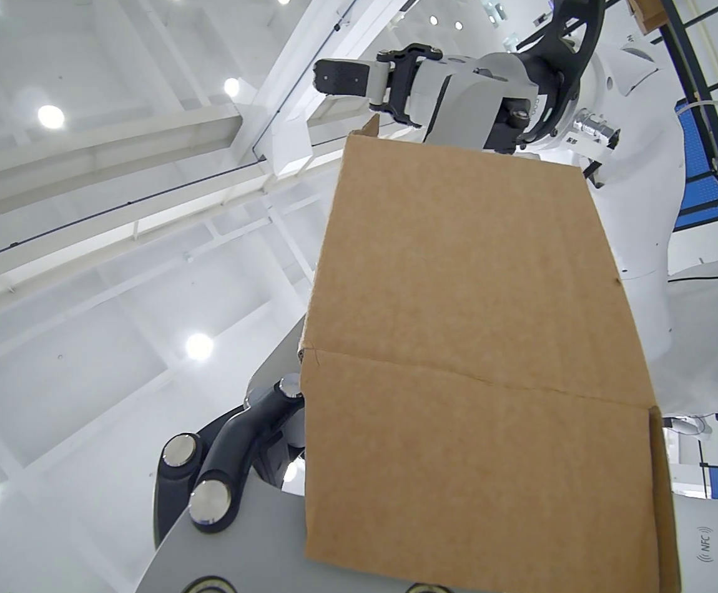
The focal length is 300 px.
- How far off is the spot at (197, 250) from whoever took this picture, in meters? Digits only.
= 3.68
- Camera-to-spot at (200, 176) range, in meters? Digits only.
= 3.75
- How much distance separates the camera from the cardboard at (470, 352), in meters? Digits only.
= 0.06
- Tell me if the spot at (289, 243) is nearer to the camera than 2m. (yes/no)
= No.
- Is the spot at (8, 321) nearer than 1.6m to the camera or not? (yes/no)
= No.
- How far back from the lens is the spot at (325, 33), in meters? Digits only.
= 3.14
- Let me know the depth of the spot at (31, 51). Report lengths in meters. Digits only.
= 2.49
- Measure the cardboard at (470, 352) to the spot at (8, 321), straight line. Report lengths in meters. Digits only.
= 4.46
